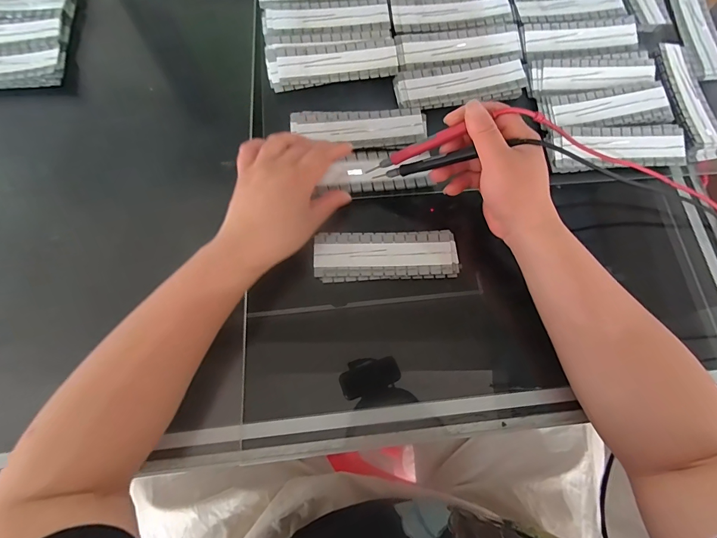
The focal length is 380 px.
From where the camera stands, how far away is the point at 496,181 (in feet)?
0.924

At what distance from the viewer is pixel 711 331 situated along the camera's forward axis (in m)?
0.365

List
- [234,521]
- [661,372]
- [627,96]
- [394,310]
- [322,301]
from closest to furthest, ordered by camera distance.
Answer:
[661,372] → [627,96] → [234,521] → [322,301] → [394,310]

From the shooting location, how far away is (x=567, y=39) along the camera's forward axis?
405mm

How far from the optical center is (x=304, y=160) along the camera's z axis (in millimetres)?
298

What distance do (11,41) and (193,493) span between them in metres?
0.541

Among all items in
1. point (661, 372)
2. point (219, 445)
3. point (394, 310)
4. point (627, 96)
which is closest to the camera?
point (661, 372)

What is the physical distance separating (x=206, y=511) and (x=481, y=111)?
19.60 inches

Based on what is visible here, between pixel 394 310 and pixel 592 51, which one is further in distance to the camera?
pixel 394 310

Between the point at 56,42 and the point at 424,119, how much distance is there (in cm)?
40.4

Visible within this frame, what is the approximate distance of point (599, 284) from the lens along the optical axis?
27.6cm

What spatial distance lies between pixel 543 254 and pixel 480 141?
98mm

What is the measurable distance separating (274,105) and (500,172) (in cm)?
24.6

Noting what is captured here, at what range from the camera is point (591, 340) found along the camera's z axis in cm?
26.9

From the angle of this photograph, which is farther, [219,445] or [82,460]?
[219,445]

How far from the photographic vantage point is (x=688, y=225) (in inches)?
14.72

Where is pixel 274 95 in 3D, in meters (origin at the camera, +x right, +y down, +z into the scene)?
(-0.088, -0.183, 0.393)

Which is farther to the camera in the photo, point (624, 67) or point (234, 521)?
point (234, 521)

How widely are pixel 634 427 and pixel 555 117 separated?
0.290 metres

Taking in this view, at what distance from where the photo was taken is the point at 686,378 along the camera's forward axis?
0.835 feet

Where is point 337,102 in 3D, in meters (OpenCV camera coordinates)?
(-0.023, -0.177, 0.397)

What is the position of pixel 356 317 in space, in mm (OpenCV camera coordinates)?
(-7, 155, 1242)

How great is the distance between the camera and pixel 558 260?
0.907ft
